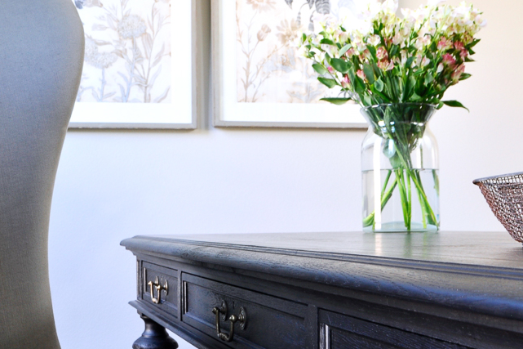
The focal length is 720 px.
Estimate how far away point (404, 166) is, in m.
1.529
